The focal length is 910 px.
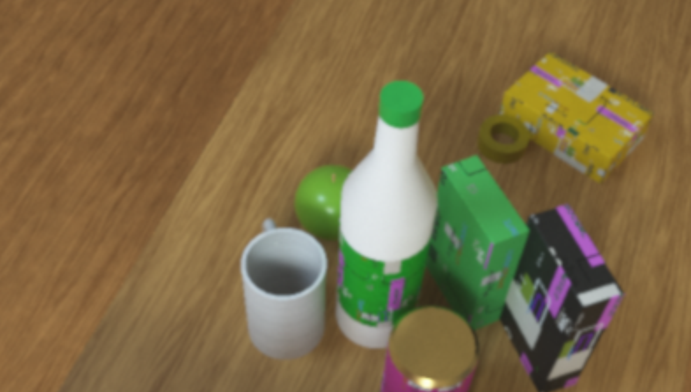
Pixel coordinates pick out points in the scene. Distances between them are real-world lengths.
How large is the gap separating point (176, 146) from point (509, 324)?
4.867ft

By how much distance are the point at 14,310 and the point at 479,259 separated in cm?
141.5

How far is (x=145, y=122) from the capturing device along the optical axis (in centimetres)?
224.9

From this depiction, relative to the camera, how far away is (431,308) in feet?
2.47

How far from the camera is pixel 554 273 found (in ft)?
2.40

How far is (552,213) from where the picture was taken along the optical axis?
2.459 ft

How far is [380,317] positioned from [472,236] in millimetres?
109

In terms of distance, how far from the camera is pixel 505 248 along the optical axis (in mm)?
758

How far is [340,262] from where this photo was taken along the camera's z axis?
78.6 centimetres

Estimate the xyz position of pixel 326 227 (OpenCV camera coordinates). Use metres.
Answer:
(-0.019, 0.031, 0.879)

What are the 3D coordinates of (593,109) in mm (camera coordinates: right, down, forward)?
(266, -92, 982)

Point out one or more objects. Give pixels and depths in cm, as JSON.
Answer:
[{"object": "box", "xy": [473, 241], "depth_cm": 77.6}]

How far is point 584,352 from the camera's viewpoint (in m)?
0.78

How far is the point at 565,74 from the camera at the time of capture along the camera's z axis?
1.01 meters

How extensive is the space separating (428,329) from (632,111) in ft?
1.30
